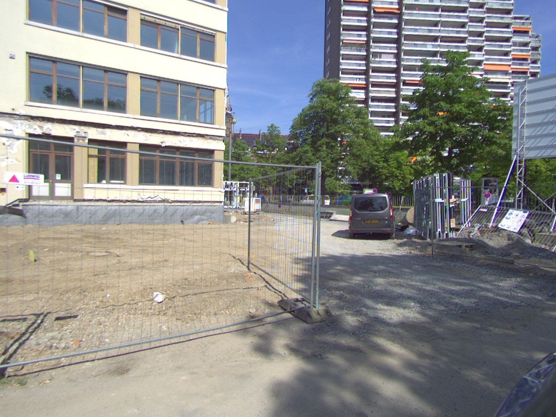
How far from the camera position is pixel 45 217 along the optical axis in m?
18.6

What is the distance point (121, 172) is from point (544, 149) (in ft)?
72.2

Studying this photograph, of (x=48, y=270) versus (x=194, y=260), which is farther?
(x=194, y=260)

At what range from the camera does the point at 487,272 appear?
8054mm

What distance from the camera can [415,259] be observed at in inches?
378

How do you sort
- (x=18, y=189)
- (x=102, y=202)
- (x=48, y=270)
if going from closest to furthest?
(x=48, y=270)
(x=18, y=189)
(x=102, y=202)

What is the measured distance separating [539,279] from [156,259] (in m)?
8.26

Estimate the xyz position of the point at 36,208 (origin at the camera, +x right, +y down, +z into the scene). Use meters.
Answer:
(-13.31, -0.01, 18.34)

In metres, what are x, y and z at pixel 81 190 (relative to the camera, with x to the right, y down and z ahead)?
(-11.46, -1.04, 19.56)

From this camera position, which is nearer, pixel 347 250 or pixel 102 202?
pixel 347 250

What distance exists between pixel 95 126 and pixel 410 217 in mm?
19726

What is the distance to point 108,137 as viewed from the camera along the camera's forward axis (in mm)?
20174

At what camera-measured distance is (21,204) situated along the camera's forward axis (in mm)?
18009

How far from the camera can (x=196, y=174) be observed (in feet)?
77.3

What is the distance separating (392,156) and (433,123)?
25453mm

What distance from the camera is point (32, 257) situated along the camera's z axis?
290 inches

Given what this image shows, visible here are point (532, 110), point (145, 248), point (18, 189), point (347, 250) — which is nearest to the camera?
point (145, 248)

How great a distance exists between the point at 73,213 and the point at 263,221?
10998mm

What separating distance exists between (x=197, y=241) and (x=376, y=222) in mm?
6905

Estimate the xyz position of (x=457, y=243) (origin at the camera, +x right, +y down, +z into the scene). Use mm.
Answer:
(5360, 1005, 10826)

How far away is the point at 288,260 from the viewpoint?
29.5 ft

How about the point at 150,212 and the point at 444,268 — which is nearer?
the point at 444,268

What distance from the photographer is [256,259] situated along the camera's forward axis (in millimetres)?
8849
